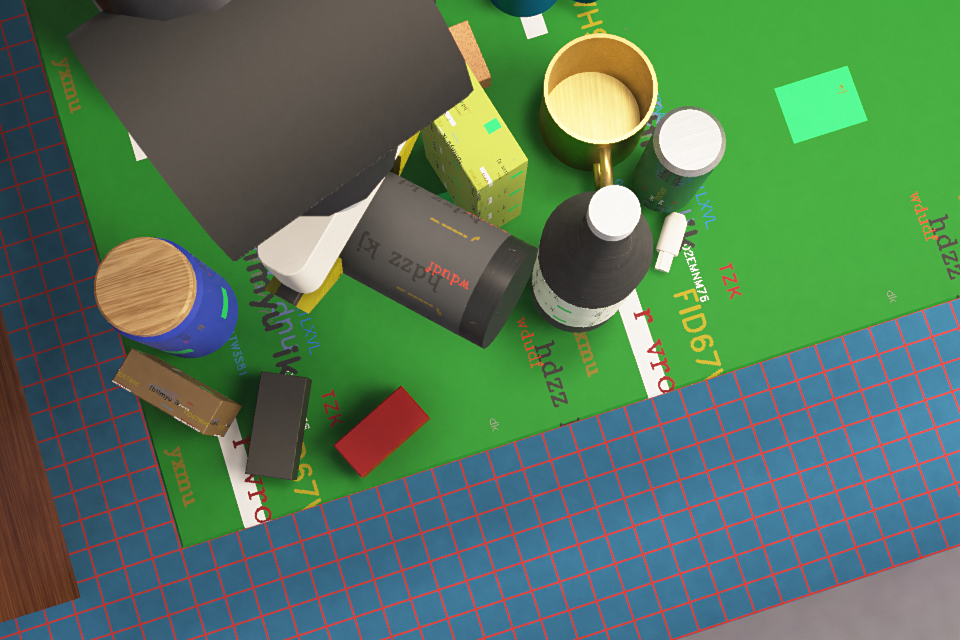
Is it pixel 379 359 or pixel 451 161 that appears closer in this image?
pixel 451 161

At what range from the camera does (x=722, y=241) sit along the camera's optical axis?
102.5 cm

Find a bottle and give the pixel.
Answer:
(590, 258)

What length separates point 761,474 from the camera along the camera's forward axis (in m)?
1.714

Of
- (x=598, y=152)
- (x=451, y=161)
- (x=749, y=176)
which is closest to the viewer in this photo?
(x=451, y=161)

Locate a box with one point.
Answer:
(478, 158)

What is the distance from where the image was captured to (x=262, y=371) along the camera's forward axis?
98.3 cm

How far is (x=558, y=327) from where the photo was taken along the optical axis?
1.008 meters

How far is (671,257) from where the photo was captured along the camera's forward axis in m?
1.013

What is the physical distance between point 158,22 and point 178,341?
49.6 centimetres

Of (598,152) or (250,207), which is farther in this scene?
(598,152)

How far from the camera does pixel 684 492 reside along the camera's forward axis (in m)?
1.711

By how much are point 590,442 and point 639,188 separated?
30.33 inches

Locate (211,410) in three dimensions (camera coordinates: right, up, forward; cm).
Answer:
(-20.2, -6.8, 93.3)

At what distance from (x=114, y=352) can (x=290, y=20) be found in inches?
54.55

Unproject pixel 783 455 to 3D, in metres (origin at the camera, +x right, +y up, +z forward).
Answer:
(0.420, -0.187, 1.717)

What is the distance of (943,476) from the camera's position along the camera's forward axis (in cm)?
171.3

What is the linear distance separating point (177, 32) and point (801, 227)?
699mm

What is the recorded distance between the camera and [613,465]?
67.57 inches
